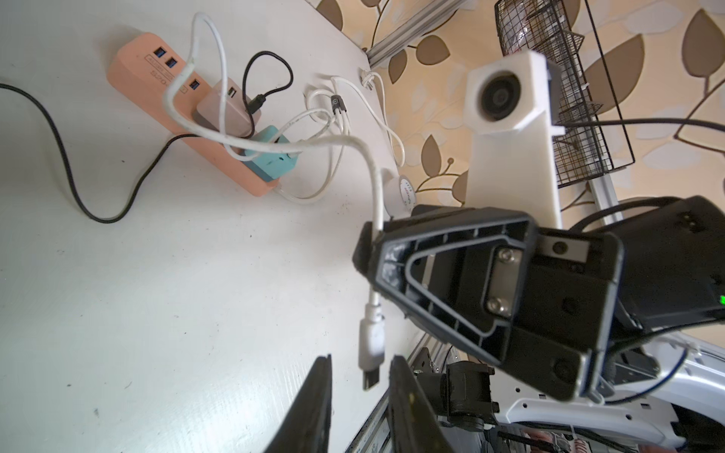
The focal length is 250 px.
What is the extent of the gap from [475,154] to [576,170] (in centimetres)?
51.5

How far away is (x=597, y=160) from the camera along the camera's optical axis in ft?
1.661

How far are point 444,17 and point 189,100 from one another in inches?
27.37

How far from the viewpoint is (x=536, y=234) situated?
0.128 m

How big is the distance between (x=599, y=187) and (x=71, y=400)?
0.789m

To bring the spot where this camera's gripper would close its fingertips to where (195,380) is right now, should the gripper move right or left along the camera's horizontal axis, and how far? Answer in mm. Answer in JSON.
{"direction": "left", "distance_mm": 139}

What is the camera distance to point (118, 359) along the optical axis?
0.178 metres

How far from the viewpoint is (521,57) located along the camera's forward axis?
0.460ft

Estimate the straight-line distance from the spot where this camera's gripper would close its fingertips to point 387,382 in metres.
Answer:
0.391

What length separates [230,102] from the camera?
21.7cm

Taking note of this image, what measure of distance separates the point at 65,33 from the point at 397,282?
0.310m

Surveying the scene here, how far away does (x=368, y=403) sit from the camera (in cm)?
37.7

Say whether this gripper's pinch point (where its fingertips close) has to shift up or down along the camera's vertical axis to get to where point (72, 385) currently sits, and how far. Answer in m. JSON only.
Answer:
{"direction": "down", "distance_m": 0.044}

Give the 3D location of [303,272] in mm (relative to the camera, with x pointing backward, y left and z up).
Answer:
(-334, 76, -58)

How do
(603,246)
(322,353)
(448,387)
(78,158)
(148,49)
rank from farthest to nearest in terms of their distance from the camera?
(448,387), (322,353), (148,49), (78,158), (603,246)

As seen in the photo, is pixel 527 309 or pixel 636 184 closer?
pixel 527 309

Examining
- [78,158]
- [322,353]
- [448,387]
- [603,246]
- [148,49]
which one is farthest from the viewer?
[448,387]

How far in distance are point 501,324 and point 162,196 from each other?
272mm

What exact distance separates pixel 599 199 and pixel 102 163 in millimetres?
772

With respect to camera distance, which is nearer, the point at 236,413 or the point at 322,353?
the point at 236,413

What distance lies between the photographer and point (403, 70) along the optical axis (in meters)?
0.737

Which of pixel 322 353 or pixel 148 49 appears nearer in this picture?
pixel 148 49

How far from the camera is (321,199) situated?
0.396 meters

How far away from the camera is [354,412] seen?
1.151ft

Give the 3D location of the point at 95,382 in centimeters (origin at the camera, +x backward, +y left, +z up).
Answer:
(-16.7, 17.6, -9.7)

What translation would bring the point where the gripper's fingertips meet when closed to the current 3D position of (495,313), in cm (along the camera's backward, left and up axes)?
(-2.3, -6.3, 1.2)

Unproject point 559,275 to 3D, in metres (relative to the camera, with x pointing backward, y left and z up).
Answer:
(-0.121, -0.095, -0.022)
